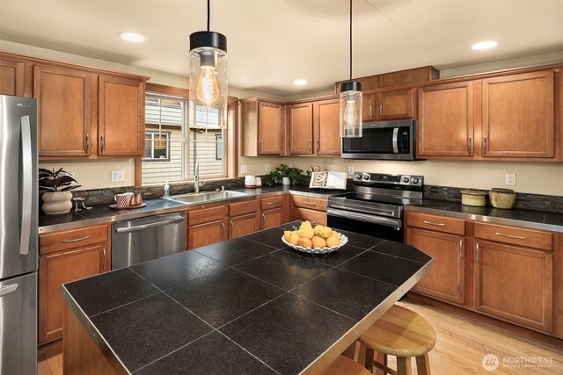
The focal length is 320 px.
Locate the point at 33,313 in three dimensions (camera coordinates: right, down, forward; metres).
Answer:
(-1.67, 0.85, 2.15)

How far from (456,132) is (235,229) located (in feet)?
8.19

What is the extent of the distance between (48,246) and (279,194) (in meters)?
2.47

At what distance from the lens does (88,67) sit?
8.82 feet

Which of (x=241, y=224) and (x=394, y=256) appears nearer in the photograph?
(x=394, y=256)

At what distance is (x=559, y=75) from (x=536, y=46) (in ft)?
1.00

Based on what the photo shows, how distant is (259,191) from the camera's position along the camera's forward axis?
4023 millimetres

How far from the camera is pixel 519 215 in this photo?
8.82ft

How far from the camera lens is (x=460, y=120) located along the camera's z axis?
3.05m

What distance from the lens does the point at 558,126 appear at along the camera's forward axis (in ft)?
8.46

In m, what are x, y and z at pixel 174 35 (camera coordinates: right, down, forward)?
(-0.82, -1.17, 2.45)

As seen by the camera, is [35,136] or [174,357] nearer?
[174,357]

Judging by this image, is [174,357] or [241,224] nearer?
[174,357]

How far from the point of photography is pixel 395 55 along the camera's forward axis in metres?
2.93

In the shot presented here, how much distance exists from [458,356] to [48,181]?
3.43 meters

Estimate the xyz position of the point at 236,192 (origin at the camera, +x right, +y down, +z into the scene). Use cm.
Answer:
(-58, 7, 407)

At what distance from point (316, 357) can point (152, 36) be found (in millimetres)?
2533

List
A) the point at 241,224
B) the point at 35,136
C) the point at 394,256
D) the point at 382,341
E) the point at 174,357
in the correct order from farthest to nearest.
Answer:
the point at 241,224 > the point at 35,136 > the point at 394,256 > the point at 382,341 > the point at 174,357

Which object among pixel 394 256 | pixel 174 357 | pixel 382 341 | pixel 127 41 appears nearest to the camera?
pixel 174 357

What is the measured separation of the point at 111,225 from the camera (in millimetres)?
2615

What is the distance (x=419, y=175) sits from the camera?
363 cm

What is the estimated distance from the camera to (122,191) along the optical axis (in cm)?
328

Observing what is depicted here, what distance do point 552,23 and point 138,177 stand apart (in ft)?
12.2
